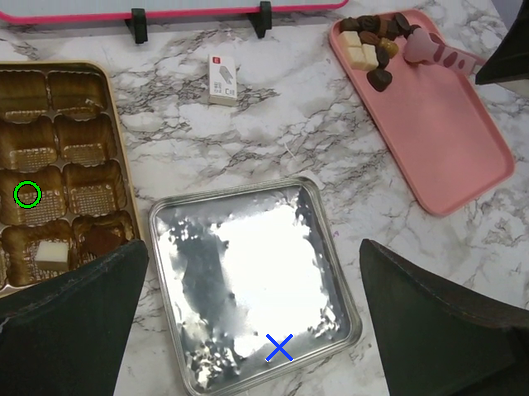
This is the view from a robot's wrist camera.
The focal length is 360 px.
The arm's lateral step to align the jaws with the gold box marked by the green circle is eight inches to the left.
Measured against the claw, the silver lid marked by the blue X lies right.
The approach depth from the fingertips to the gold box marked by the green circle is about four inches.
